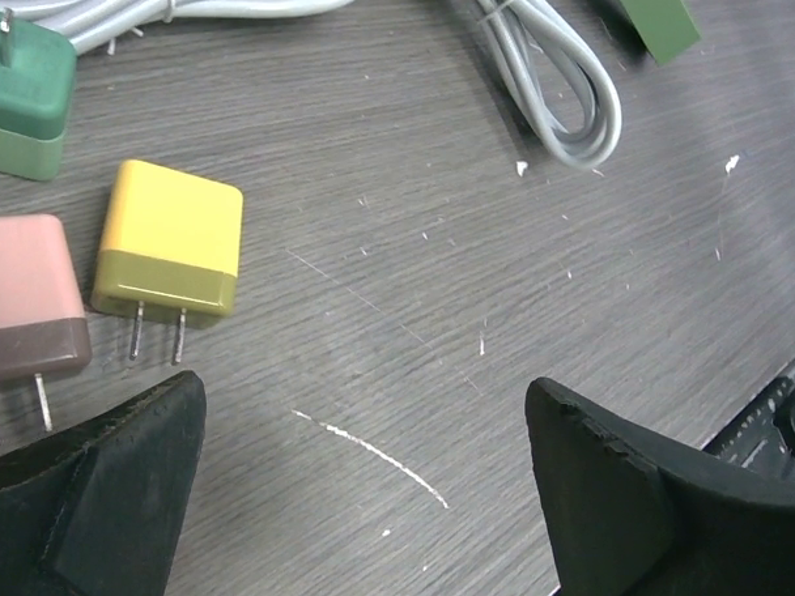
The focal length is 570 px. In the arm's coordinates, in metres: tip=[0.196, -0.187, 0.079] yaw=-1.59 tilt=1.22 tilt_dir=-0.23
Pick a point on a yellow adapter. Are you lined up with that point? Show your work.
Yellow adapter: at (166, 267)
Spot straight below the gripper: (272, 412)
Gap right in the picture ≈ -0.047 m
Gap up in the picture ≈ 0.037 m
Picture right, in the arm's axes = (cos(yaw), sin(yaw)) = (cos(-1.59), sin(-1.59)) = (-0.019, -1.000)
Picture up, in the arm's axes = (-sin(yaw), cos(yaw)) = (1.000, -0.019)
Move = gap right × picture right + gap up × picture up = -0.047 × (-0.019, -1.000) + 0.037 × (1.000, -0.019) = (0.038, 0.046) m
Target = tip + move = (0.196, -0.187) + (0.038, 0.046) = (0.234, -0.141) m
Distance to move = √(0.038² + 0.046²) = 0.060 m
Lined up (within 0.02 m)? 0.060 ≥ 0.02, so no
